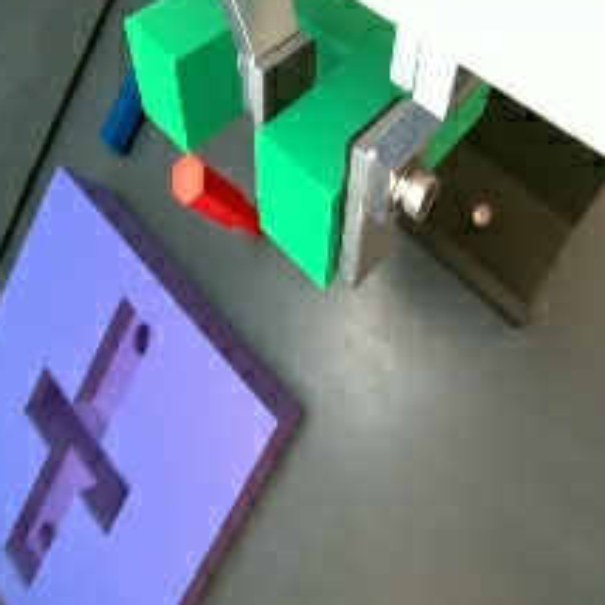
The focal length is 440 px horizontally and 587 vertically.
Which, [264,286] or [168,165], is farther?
[168,165]

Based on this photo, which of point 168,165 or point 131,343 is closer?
point 131,343

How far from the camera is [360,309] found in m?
0.31

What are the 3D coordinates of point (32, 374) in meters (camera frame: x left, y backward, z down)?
(0.208, -0.333, 0.042)

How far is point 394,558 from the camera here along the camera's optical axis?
29.8 centimetres

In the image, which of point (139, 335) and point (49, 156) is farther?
point (49, 156)

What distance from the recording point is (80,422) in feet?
1.19

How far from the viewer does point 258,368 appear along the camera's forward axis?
1.036 ft

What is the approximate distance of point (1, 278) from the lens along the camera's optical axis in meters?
0.42

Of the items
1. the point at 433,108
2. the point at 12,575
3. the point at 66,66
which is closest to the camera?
the point at 433,108

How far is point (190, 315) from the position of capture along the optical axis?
0.982 feet

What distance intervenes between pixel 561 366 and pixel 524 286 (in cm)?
4.3

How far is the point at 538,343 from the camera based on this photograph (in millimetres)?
279

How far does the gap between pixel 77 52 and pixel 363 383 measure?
1.100 ft

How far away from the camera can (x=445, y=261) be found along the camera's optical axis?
0.27 meters

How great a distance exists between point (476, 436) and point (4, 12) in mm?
447

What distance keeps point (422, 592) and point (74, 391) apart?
0.27m

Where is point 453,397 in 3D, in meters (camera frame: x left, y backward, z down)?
(-0.099, -0.292, 0.047)

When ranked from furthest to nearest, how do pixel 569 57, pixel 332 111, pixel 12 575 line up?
pixel 12 575 > pixel 332 111 > pixel 569 57

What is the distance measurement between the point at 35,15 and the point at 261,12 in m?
0.35

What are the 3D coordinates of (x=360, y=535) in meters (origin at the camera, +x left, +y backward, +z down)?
(-0.040, -0.306, 0.121)

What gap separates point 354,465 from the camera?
1.015ft

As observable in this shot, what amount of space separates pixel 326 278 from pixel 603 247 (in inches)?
8.48
